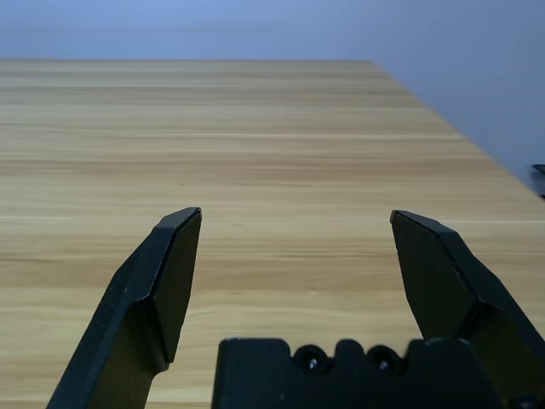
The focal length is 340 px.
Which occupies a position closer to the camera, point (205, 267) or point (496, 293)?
point (496, 293)

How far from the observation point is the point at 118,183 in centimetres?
37.6

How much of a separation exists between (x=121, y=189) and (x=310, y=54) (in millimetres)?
537

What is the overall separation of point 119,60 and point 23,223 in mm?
553

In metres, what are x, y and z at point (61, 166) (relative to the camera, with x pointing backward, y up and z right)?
(-0.401, 0.045, -0.248)

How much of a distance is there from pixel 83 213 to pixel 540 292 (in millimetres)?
403

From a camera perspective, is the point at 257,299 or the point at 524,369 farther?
the point at 257,299

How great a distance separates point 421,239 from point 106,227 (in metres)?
0.30

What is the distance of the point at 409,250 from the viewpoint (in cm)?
11.4

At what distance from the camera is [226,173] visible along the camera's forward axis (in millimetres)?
397

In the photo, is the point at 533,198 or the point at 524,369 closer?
the point at 524,369

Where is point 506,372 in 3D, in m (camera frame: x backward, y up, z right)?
(-0.072, -0.037, 0.052)

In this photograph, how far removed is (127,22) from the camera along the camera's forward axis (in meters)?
0.69

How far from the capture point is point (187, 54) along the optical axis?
72.7 cm

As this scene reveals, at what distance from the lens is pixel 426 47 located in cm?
70.5

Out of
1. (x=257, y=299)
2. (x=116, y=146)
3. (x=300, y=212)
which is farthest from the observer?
(x=116, y=146)

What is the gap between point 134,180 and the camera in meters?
0.38

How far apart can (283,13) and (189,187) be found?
0.50 m

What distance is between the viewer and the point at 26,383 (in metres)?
0.20

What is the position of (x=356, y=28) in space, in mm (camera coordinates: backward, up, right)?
(-693, 365, 185)

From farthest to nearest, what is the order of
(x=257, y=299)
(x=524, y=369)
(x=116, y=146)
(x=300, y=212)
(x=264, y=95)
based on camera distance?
1. (x=264, y=95)
2. (x=116, y=146)
3. (x=300, y=212)
4. (x=257, y=299)
5. (x=524, y=369)

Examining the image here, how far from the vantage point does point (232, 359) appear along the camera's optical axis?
0.06 metres

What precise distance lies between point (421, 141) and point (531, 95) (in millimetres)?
508
